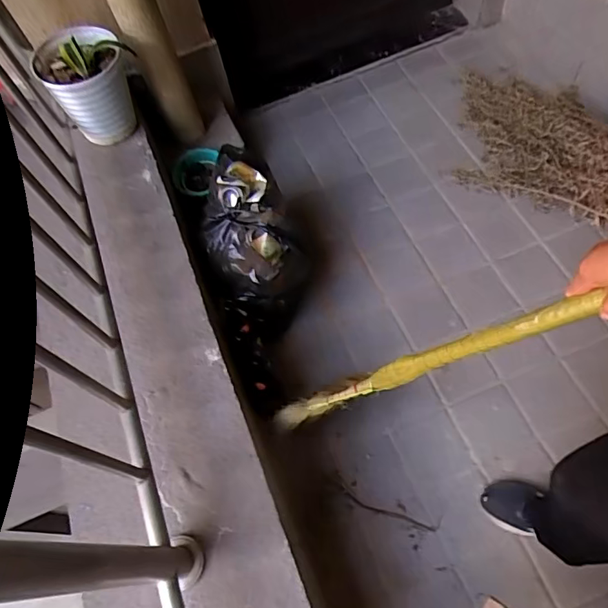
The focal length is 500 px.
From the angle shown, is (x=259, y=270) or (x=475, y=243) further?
(x=475, y=243)

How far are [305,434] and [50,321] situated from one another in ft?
2.095

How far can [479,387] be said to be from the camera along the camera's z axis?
128.8 centimetres

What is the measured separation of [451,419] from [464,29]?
1.632 m

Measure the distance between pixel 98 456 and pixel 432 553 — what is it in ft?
2.597

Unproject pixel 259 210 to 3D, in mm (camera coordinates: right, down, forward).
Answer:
(-115, -240, 1287)

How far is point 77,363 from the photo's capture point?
1.070 metres

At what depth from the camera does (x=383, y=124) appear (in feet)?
5.966

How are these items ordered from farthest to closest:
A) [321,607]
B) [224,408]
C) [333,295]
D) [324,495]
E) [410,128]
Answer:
[410,128] > [333,295] > [324,495] > [321,607] > [224,408]

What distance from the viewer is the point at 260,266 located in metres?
1.188

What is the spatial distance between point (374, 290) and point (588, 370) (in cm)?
58.7

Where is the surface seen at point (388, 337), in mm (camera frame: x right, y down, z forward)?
(233, 93, 1373)

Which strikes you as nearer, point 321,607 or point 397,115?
point 321,607

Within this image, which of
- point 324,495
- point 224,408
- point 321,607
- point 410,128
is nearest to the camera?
point 224,408

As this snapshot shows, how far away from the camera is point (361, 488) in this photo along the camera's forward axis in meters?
1.189

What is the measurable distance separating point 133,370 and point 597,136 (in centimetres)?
143.2

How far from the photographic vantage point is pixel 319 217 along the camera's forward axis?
1.543 metres

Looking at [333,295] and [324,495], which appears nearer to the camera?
[324,495]

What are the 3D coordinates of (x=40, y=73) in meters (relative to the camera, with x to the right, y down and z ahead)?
(-0.630, -0.553, 1.198)

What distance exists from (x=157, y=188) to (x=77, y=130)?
283 millimetres

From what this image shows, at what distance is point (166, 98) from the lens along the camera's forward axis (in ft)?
4.669

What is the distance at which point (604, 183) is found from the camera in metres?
1.417

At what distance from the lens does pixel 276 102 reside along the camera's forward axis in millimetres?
1882
